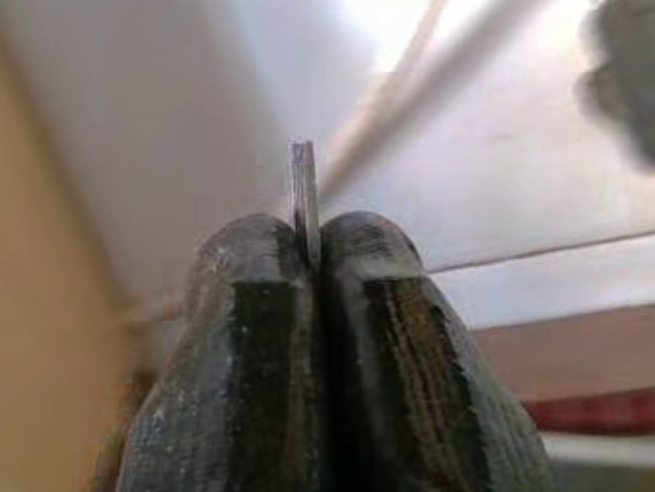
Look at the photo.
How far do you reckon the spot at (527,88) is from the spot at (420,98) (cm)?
I'd say 4.8 centimetres.
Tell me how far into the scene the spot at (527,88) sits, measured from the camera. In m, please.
Maybe 0.360 metres.
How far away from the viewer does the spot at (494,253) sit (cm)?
I'd say 40.0 centimetres.
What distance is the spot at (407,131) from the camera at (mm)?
Close to 378 millimetres.
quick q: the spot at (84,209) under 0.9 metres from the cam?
yes
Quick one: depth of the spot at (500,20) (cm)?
Close to 34.7 centimetres.
